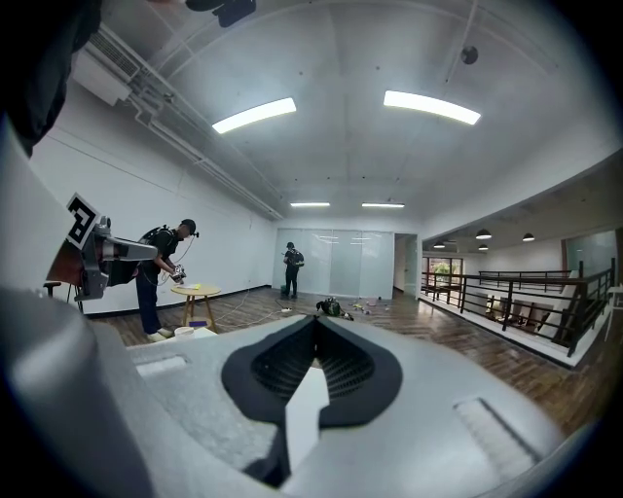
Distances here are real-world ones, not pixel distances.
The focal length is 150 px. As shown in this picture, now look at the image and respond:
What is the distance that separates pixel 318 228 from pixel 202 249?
3.406 meters

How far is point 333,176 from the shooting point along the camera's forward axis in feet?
12.475

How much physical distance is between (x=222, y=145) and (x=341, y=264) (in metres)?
4.368

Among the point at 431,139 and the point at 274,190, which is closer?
the point at 431,139

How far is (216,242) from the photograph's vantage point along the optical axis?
2930 mm

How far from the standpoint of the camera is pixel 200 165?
80.87 inches

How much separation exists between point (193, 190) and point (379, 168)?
4.103 metres

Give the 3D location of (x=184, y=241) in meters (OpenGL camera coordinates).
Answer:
(-2.415, 0.141, -2.163)

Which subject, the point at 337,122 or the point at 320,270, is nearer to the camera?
the point at 337,122

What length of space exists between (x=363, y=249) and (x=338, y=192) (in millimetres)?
1961

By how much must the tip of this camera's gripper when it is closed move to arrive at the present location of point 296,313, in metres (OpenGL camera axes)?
(-0.406, -1.222, -2.675)

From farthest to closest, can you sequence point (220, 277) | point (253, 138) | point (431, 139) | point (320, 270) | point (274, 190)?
point (320, 270), point (274, 190), point (220, 277), point (253, 138), point (431, 139)

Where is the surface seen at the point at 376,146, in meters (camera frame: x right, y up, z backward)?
(1.198, 2.101, -2.541)

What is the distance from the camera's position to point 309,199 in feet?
16.643

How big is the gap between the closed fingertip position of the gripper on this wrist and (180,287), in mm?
1744

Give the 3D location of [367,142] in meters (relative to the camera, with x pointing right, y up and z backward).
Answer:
(0.995, 2.126, -2.482)

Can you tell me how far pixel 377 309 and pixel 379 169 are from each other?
340.4cm

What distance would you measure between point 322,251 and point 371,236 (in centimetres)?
162.5

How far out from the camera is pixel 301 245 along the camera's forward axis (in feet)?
16.339

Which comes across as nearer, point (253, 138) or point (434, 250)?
point (253, 138)

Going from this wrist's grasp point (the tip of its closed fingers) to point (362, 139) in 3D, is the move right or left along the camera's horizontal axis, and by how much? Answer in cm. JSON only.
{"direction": "right", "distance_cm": 88.8}

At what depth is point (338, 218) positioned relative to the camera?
15.756 feet

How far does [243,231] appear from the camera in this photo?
3.760 m

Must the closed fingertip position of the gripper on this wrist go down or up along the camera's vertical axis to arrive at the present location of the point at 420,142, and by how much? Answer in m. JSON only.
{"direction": "up", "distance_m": 2.117}

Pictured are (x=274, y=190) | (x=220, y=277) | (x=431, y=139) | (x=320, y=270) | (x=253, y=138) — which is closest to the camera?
(x=431, y=139)

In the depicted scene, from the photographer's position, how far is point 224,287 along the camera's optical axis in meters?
3.175

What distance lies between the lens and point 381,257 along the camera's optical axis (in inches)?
172.21
